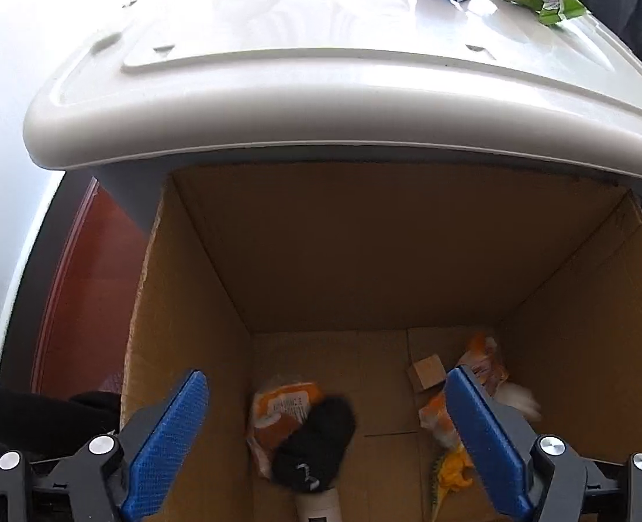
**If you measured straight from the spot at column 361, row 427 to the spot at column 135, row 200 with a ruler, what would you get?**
approx. 35.0 cm

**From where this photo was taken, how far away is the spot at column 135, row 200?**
approx. 24.9 cm

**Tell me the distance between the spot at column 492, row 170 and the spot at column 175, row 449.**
approx. 22.4 cm

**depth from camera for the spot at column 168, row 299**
approx. 20.0 cm

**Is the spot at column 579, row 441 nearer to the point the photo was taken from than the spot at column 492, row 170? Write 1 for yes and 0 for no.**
0

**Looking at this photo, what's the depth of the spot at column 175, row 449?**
approx. 8.3 cm

